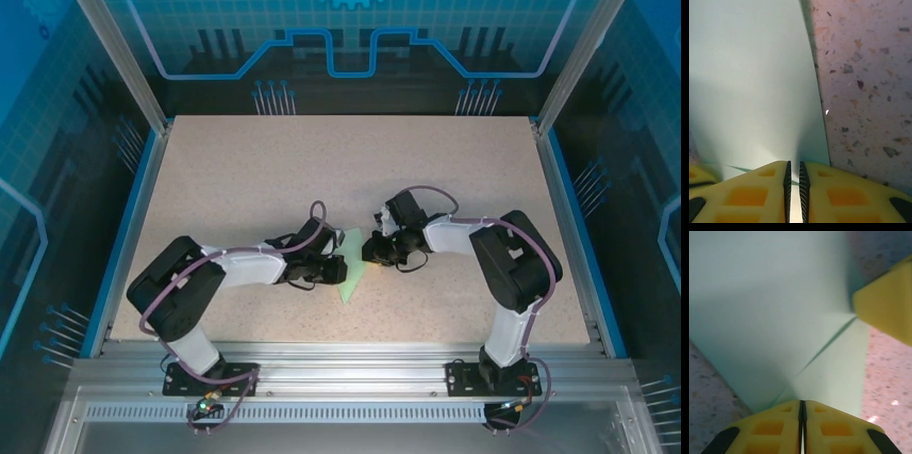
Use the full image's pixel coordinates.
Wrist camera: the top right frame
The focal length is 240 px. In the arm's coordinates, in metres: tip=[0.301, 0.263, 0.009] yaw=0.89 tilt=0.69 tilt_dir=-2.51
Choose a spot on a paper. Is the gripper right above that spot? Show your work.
Paper: pixel (737, 44)
Spot straight below the gripper: (801, 168)
Gap right in the picture ≈ -0.033 m
Gap up in the picture ≈ 0.047 m
Picture right, in the arm's axes = (cos(yaw), sin(yaw)) = (cos(0.89), sin(0.89)) = (0.629, 0.777)
Picture up, in the arm's axes = (-sin(yaw), cos(yaw)) = (-0.777, 0.629)
Move = gap right · picture right + gap up · picture up = -0.033 · (0.629, 0.777) + 0.047 · (-0.777, 0.629) = (-0.057, 0.004) m
Goal = tip + move = (0.301, 0.263) + (-0.057, 0.004) = (0.244, 0.267) m
Length of the move = √((-0.057)² + 0.004²) = 0.057 m
Lined up (within 0.02 m)? 0.057 ≥ 0.02, so no
